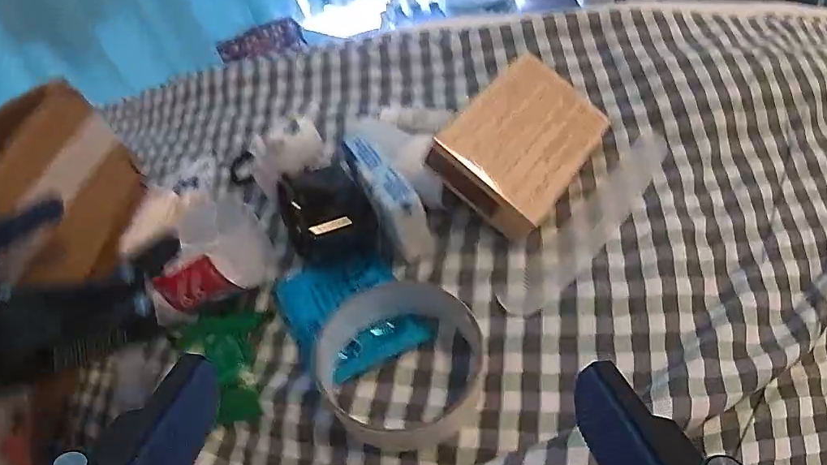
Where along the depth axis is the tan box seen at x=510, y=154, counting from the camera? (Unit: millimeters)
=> About 267 millimeters
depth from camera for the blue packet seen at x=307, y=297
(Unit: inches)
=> About 11.5 inches
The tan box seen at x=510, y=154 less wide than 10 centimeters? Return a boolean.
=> True
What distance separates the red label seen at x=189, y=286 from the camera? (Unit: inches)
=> About 11.1 inches
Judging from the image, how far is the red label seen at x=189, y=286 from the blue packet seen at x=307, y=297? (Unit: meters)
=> About 0.073 meters
